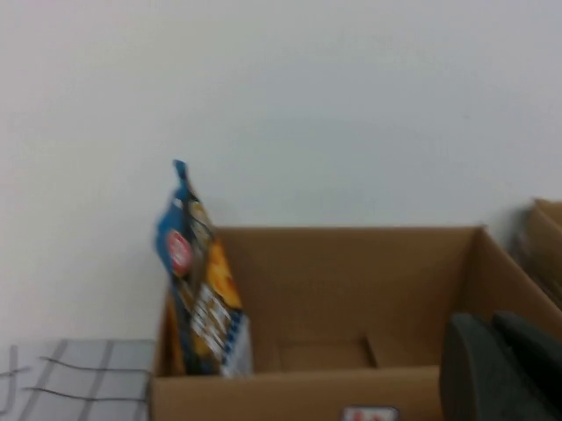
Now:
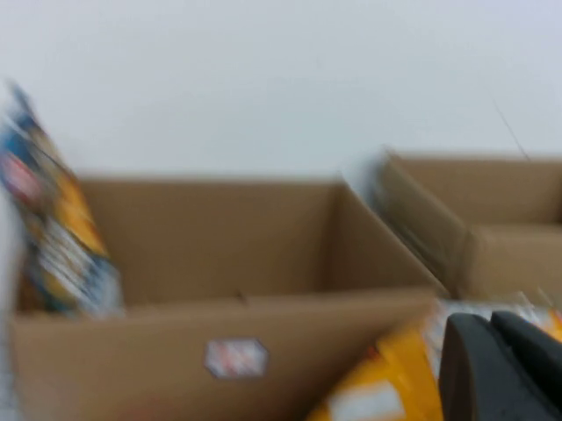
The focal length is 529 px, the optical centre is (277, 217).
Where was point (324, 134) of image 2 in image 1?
[460, 174]
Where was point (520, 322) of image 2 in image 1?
on the gripper
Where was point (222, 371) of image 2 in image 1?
out of view
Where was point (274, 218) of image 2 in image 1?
[402, 261]
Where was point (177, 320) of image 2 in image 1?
[312, 384]
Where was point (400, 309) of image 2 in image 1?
hidden
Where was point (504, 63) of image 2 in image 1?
out of view
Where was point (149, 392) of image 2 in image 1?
out of view
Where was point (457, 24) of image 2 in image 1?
out of view
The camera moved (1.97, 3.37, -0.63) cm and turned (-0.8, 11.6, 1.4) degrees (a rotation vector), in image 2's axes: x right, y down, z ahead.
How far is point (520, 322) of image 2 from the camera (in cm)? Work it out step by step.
Same point in image 1: it moves with the camera, so can't triangulate
Estimated depth ≈ 10.5 cm
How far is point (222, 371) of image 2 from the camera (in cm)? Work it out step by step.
Same point in image 1: out of view, so can't triangulate
Estimated depth ≈ 35.5 cm
